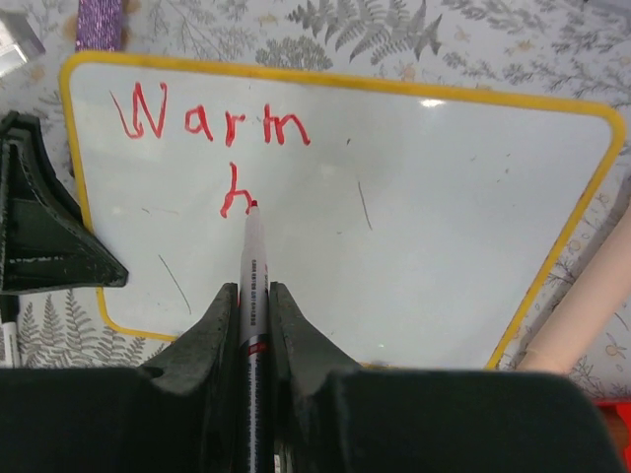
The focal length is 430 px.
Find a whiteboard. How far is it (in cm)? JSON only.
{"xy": [422, 186], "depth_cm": 24.5}
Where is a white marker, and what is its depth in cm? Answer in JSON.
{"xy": [256, 428], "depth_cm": 8.9}
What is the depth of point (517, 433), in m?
0.031
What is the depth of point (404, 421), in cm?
3.2
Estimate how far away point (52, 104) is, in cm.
41.6
